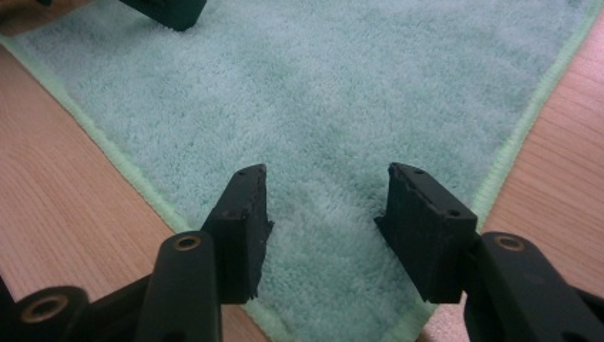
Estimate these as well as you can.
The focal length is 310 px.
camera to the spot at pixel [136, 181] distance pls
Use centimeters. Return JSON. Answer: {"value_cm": 12.9}
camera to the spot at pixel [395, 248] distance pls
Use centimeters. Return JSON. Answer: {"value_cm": 9.0}
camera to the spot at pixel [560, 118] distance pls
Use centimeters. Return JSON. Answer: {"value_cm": 12.9}
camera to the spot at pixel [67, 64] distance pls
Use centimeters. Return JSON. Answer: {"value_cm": 17.3}
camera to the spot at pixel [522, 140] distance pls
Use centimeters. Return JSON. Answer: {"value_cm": 12.7}
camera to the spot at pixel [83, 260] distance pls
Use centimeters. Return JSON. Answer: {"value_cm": 11.0}
